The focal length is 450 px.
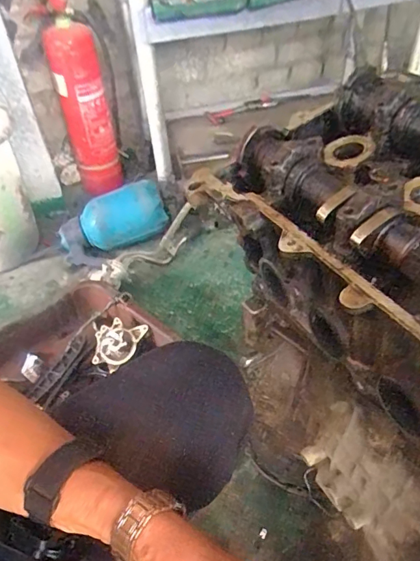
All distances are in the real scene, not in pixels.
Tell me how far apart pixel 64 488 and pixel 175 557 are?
0.300 ft

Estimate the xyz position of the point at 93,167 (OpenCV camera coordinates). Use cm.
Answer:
(-36.0, -30.5, 153.3)

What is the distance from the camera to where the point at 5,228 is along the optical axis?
1185 mm

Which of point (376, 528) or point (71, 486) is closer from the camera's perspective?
point (71, 486)

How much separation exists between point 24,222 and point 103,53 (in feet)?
1.701

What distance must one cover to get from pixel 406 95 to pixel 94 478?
35.8cm

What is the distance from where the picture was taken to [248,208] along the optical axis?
38.1 cm

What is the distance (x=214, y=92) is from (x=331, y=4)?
2.014 feet

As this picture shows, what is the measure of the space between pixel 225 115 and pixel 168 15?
48.2 cm

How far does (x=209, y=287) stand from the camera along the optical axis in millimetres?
1129

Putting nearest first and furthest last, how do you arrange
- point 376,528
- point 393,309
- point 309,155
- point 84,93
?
point 393,309 → point 309,155 → point 376,528 → point 84,93

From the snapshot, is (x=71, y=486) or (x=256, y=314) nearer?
(x=71, y=486)

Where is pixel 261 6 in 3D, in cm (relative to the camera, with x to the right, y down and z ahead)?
(10.1, -49.4, 106.6)

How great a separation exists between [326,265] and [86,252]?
3.296ft

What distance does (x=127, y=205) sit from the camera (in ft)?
4.134

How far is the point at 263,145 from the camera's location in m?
0.406

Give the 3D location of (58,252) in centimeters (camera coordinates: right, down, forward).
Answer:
(-40.3, -4.6, 125.6)

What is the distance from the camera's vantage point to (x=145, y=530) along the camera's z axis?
23.8cm

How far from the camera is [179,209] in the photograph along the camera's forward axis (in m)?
1.247

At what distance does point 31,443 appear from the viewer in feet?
0.969

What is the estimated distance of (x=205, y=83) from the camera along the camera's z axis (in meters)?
1.653

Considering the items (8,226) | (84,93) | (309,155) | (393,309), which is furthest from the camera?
(84,93)

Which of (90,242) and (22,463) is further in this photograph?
(90,242)
